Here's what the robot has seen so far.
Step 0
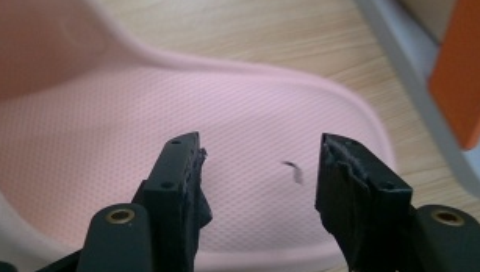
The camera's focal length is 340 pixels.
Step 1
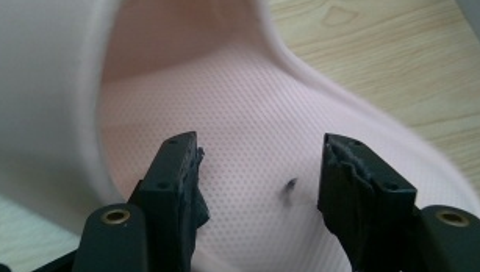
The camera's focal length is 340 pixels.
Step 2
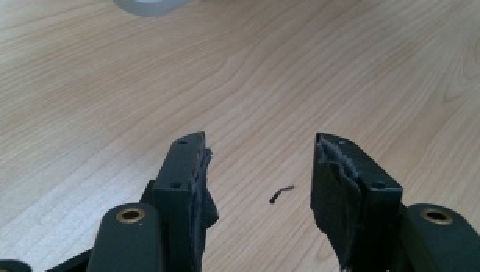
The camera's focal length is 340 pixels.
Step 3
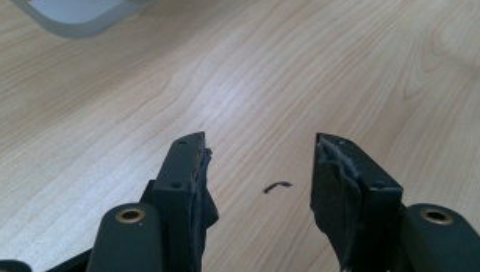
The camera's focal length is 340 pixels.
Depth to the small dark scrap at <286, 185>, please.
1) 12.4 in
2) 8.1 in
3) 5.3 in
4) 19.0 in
2
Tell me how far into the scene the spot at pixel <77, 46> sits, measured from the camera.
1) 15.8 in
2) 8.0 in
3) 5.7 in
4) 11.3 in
2
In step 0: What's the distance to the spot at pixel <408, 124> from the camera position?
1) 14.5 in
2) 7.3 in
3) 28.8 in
2
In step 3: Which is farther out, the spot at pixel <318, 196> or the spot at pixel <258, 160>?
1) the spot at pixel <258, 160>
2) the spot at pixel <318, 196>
1
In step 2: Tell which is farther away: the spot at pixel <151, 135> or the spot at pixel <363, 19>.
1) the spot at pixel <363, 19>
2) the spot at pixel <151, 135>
1
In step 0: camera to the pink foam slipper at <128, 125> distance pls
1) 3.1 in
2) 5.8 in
2
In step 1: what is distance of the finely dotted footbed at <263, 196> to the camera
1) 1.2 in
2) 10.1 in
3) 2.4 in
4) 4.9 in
4
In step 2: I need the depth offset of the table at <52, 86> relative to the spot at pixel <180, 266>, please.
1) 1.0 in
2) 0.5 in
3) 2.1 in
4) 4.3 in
4
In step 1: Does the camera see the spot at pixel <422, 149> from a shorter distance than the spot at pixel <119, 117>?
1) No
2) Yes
1
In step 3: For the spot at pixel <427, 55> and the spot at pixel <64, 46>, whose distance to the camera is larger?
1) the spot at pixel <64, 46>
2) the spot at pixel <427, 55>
2
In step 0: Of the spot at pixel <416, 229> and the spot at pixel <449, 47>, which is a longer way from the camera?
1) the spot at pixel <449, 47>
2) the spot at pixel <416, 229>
1
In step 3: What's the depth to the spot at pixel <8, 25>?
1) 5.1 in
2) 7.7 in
2
